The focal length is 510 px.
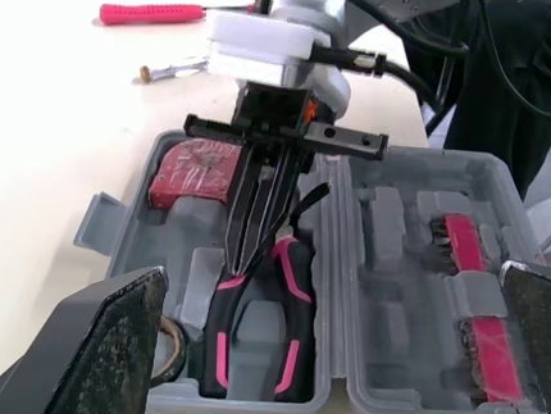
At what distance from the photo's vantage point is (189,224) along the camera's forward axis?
0.957 feet

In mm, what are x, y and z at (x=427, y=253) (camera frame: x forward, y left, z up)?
(294, -89, -27)

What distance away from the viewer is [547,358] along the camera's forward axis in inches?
3.32

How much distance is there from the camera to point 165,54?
0.466 meters

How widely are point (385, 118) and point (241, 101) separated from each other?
7.15 inches

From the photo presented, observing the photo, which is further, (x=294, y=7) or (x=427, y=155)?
(x=427, y=155)

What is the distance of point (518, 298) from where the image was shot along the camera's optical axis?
91 millimetres

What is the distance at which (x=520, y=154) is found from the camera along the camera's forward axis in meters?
0.816

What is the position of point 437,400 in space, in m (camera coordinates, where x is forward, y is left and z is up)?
(0.231, -0.076, -0.091)

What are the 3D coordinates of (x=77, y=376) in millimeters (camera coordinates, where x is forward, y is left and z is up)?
(62, 24, -21)

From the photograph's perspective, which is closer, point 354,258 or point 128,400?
point 128,400

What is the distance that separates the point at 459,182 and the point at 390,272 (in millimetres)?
99

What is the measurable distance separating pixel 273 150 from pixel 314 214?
0.177 ft

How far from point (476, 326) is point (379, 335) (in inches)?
1.91

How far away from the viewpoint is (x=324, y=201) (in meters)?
0.304

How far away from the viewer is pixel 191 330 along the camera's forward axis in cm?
24.7

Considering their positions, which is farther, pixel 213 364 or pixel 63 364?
pixel 213 364

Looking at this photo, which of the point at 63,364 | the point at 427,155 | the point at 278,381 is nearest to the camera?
the point at 63,364

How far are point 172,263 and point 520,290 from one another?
0.686 feet

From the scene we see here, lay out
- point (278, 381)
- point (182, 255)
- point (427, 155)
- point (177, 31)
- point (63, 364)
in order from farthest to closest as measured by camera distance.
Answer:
1. point (177, 31)
2. point (427, 155)
3. point (182, 255)
4. point (278, 381)
5. point (63, 364)

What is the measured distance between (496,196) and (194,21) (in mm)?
344

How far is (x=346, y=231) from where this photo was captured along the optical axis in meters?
0.292

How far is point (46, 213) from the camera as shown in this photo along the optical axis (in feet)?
1.028
